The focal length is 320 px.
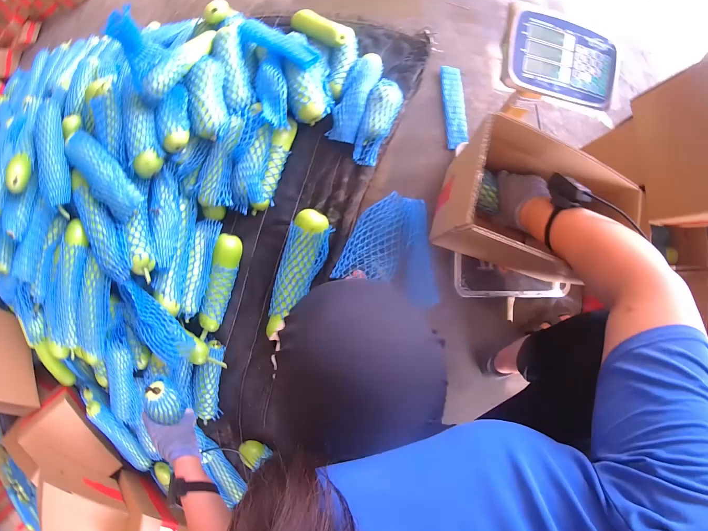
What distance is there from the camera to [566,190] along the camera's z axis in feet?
1.216

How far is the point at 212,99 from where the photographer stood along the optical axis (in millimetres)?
539

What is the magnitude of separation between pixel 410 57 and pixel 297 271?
2.029ft

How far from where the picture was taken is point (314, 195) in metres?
0.715

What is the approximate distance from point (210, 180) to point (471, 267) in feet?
1.914

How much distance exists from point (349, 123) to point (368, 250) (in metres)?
0.288

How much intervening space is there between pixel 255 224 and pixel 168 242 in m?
0.221

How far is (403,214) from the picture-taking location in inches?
27.39

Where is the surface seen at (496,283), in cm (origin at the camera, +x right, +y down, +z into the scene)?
(30.5, 4.0, 63.9)

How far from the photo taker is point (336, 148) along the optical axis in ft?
2.323

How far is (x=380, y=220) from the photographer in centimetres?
69.6

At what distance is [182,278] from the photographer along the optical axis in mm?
630

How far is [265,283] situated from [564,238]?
61.2 centimetres

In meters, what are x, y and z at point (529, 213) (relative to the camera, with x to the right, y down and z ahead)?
(0.272, -0.081, 0.441)

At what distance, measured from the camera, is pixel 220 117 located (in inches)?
21.21

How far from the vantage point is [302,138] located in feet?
2.370

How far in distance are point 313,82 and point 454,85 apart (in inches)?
14.41

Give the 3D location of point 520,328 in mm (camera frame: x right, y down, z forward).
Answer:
(397, 158, 690)
